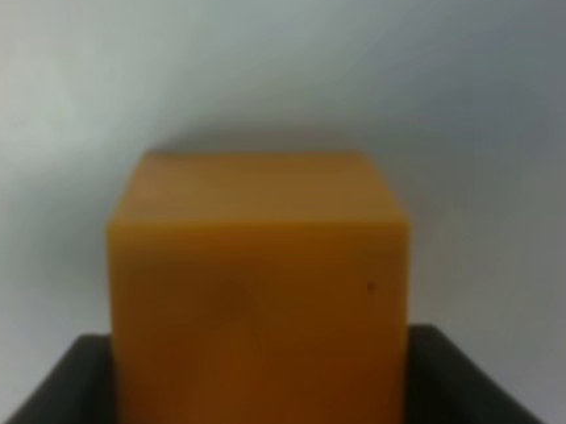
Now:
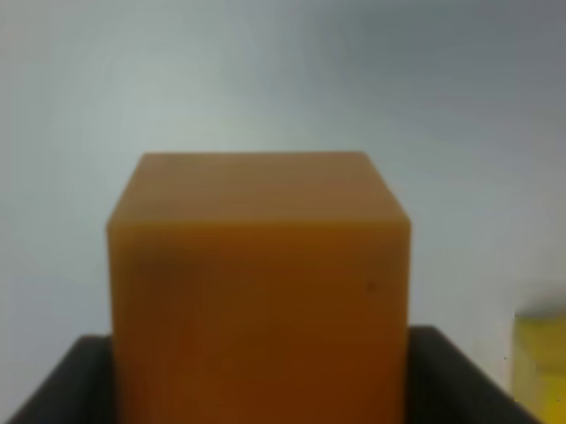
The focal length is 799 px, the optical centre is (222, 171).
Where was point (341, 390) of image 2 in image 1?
moved
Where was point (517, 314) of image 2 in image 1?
out of view
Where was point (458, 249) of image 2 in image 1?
out of view
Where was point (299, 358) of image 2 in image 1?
moved
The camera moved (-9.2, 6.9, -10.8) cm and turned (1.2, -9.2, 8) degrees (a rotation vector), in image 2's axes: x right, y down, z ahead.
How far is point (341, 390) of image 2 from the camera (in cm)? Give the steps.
Match in image 1: it moved, so can't triangulate
Estimated depth ~ 11.1 cm
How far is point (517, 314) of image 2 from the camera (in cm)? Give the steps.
Match in image 1: out of view, so can't triangulate
Estimated depth ~ 24.7 cm
